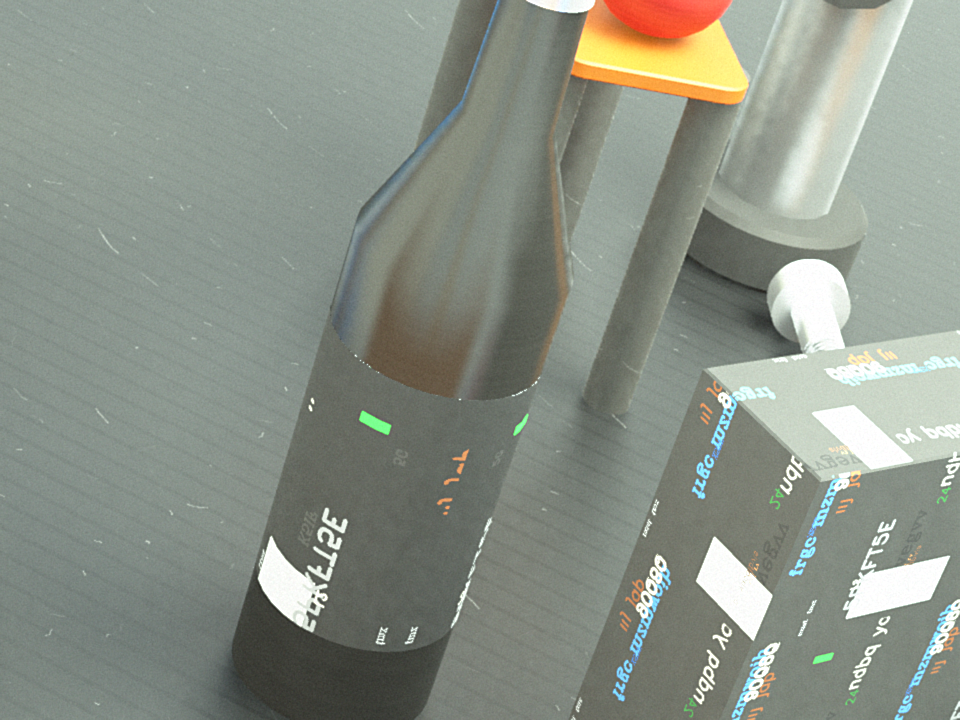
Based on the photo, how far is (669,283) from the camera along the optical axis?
117.7 cm

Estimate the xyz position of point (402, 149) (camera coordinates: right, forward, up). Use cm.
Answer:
(-3.9, 136.6, 10.6)

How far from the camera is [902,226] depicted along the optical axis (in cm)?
145.1

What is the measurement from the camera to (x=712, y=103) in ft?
3.702

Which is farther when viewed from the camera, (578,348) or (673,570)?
(578,348)

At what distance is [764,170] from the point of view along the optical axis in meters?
1.333

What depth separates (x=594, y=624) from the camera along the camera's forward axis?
1075 mm

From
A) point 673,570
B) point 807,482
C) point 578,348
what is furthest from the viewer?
point 578,348

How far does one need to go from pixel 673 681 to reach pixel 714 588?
0.135 feet

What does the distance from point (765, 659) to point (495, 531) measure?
0.801 feet

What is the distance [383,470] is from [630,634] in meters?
0.101

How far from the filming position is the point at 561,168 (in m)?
1.308

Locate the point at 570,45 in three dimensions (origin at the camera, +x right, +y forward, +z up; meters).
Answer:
(0.029, 0.862, 0.100)

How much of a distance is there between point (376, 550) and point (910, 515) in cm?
18.3

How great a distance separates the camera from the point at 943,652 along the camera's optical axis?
3.111 ft

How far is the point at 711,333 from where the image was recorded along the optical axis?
51.05 inches

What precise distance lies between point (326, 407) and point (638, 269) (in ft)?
0.934

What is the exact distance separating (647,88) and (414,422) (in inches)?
10.24

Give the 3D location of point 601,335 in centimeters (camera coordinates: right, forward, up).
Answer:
(5.7, 126.6, 1.1)

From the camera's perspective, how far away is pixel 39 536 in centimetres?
102.4

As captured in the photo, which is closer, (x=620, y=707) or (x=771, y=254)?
(x=620, y=707)

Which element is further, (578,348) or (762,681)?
(578,348)

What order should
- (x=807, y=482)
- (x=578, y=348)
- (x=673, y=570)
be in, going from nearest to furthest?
(x=807, y=482), (x=673, y=570), (x=578, y=348)
